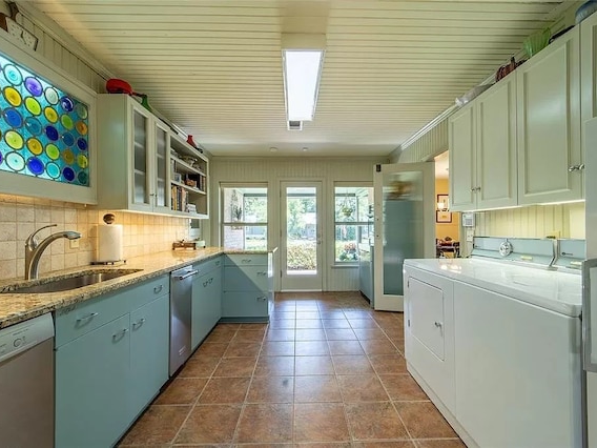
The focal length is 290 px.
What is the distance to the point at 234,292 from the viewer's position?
3.57 meters

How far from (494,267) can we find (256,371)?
1.91 m

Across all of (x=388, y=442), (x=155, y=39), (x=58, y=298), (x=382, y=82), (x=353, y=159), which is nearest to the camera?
(x=58, y=298)

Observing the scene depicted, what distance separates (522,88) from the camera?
1649 mm

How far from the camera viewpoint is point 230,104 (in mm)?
3053

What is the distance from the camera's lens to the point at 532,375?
1.09 m

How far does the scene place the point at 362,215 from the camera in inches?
208

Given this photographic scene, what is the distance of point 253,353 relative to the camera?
8.89ft

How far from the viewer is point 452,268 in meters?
1.82

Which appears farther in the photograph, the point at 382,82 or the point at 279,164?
the point at 279,164

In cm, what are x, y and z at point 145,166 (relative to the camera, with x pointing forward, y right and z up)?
(253, -131, 49)

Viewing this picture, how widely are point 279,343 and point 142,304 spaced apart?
1.56 m

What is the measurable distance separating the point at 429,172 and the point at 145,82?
3297 millimetres

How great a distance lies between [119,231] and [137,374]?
117 centimetres

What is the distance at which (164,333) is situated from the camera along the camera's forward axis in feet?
6.78

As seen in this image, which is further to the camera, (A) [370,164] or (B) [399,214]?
(A) [370,164]

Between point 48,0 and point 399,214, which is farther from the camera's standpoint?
point 399,214

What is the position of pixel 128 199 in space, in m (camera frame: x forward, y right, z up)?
(2.22, -1.27, 0.19)

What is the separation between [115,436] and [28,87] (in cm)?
191

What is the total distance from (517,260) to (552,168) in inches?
27.7

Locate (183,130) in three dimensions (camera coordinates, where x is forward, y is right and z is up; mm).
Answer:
(3890, -1517, 1231)

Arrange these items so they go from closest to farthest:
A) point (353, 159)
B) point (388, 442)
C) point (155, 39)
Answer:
point (388, 442) → point (155, 39) → point (353, 159)

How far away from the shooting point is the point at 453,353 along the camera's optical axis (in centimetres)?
163
